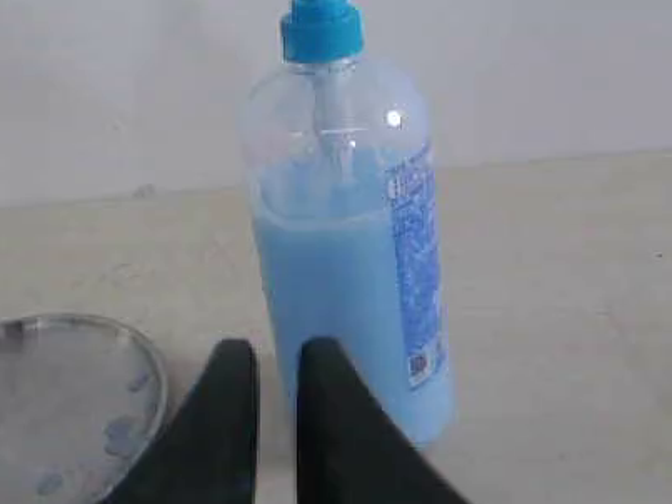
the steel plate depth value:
48.3 cm
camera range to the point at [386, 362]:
39.1 cm
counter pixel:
[639, 344]
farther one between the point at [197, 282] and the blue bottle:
the point at [197, 282]
